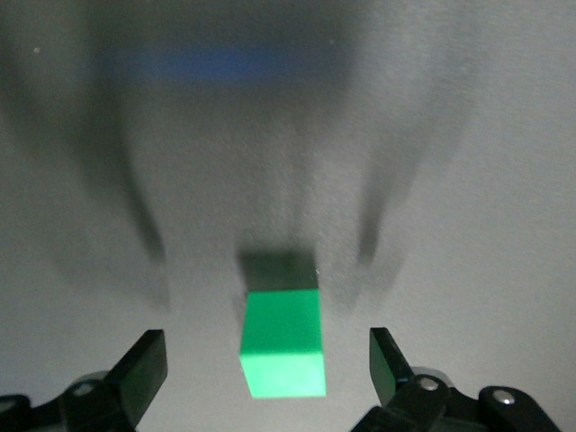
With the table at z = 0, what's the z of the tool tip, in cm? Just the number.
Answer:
1.7
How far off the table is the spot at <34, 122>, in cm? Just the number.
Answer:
0.0
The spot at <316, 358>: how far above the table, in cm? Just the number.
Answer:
3.3
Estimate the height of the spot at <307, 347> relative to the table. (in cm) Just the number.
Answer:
3.0
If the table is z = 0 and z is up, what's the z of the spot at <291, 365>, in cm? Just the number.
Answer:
3.3
